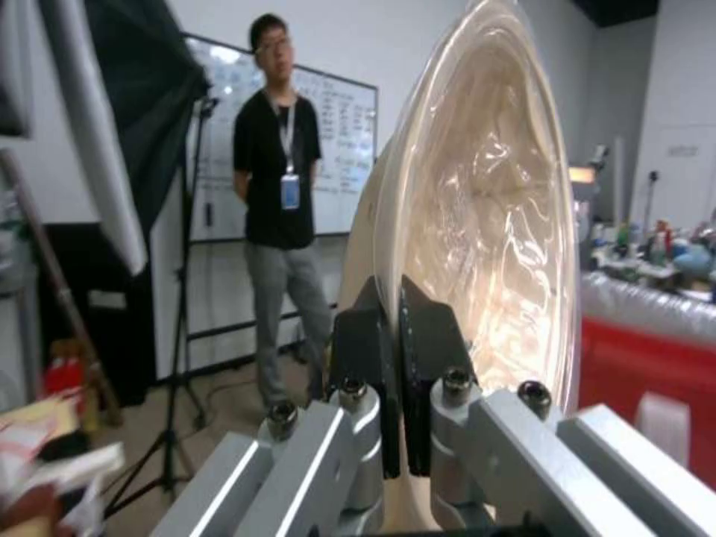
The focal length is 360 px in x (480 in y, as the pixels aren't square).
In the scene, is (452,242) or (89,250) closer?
(452,242)

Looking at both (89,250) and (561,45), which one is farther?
(561,45)

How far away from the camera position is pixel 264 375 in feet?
6.412

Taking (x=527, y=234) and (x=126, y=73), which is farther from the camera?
(x=126, y=73)

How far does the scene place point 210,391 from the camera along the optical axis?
7.628 feet

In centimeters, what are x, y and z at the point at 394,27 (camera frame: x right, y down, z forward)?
(31.3, -156.5, 308.5)

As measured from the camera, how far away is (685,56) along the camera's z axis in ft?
15.724

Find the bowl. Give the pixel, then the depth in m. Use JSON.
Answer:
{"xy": [485, 224], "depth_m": 0.201}

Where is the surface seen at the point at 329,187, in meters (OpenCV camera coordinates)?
(-0.216, -0.478, 2.731)

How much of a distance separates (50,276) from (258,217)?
115.4 centimetres

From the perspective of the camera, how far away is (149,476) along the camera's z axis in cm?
158.3

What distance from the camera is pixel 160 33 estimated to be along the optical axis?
93.1 centimetres

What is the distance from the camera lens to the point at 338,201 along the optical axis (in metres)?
2.813

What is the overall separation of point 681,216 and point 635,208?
0.523 meters

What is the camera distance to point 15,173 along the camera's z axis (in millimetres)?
1752

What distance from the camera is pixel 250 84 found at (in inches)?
88.05

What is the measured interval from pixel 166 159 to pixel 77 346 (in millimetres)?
1597

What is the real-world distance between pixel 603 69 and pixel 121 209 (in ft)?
22.110
